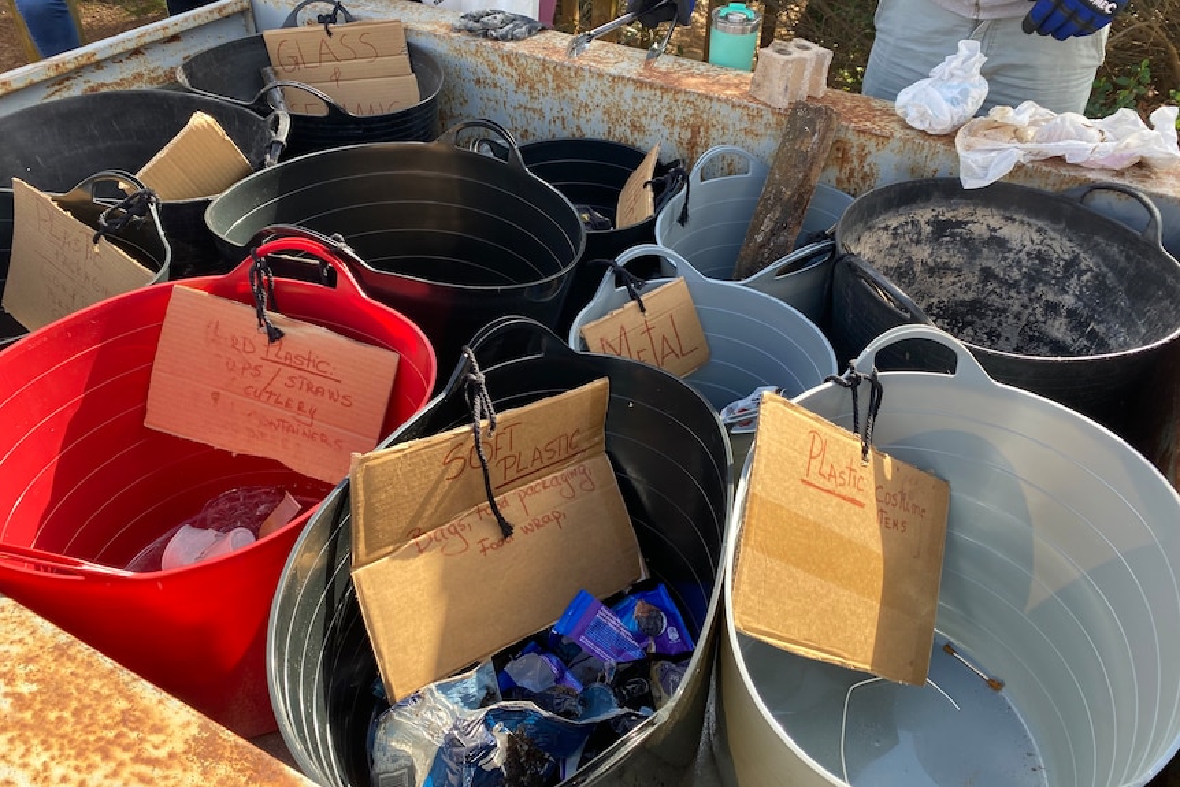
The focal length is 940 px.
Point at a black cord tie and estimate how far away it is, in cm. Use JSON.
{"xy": [477, 419], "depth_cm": 85.4}
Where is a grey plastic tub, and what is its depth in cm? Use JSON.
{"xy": [728, 331], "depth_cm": 128.6}
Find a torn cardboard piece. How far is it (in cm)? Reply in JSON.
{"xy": [466, 549], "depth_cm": 96.0}
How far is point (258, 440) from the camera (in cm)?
108.5
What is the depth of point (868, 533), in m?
0.947
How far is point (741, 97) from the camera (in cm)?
145.9
